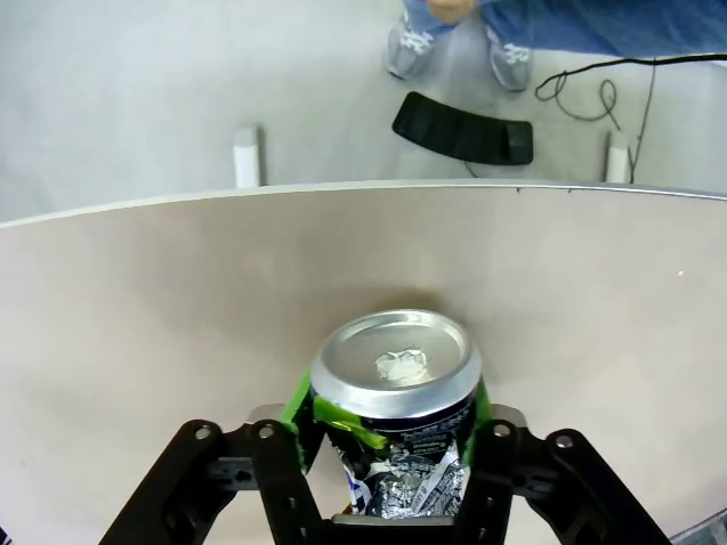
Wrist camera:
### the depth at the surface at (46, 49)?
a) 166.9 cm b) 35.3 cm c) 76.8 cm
c

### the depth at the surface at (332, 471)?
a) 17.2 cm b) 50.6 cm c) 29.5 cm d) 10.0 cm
a

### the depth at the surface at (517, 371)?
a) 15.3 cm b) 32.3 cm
a

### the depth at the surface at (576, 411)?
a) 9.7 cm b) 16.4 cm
b

